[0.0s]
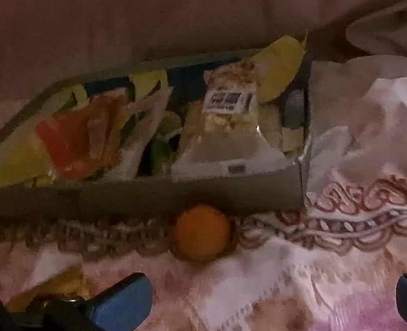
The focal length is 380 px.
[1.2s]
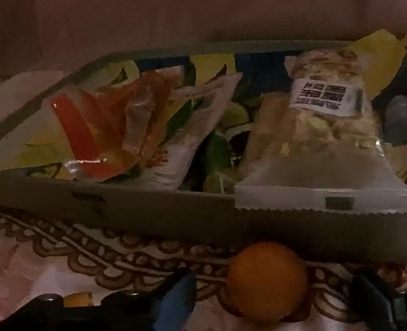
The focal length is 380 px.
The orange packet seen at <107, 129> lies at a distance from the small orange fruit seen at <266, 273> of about 12.3cm.
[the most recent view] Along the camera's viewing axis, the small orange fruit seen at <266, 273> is 13.9cm out.
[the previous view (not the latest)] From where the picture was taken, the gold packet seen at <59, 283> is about 22.3cm away.
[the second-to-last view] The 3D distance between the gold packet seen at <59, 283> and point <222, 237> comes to 11.0cm.
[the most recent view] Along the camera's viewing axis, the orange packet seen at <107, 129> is 21.1cm out.
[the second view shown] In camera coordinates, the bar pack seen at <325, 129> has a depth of 12.7cm.
